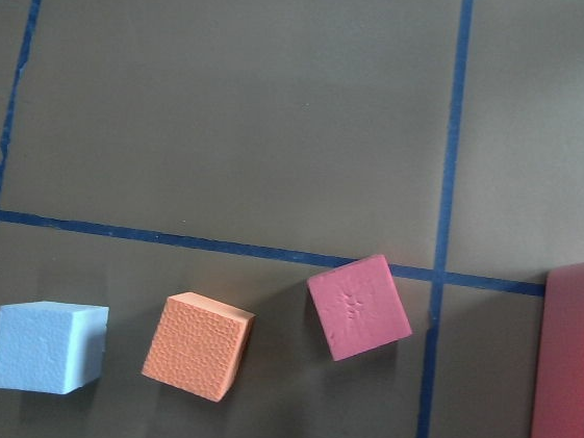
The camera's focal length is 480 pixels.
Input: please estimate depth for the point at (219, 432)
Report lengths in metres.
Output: 0.406
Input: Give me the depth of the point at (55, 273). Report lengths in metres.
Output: 0.427
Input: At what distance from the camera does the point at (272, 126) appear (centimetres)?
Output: 42.8
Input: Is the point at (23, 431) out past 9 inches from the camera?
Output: yes
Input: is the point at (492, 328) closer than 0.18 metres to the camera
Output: no
